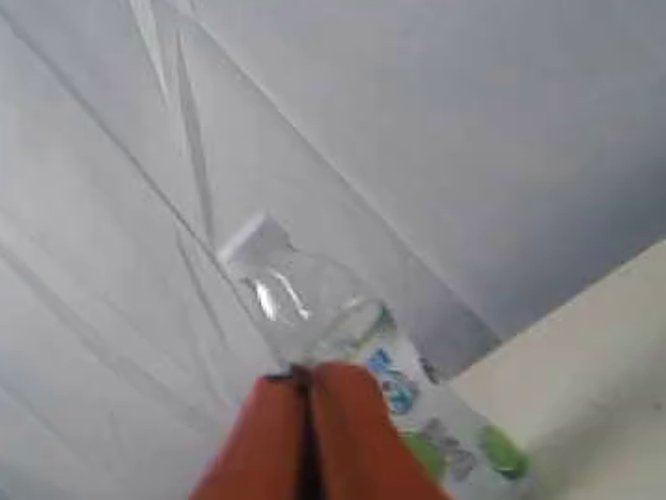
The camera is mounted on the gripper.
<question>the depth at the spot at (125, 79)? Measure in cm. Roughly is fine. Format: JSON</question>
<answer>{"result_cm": 79}</answer>
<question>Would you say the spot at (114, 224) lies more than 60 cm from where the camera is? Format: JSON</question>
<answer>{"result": true}</answer>
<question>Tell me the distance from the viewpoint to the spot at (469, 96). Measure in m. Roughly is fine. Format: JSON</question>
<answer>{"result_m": 0.73}</answer>
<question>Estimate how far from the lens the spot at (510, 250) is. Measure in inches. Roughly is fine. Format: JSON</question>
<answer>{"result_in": 30}</answer>
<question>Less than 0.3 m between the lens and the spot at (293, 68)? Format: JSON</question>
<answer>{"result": false}</answer>
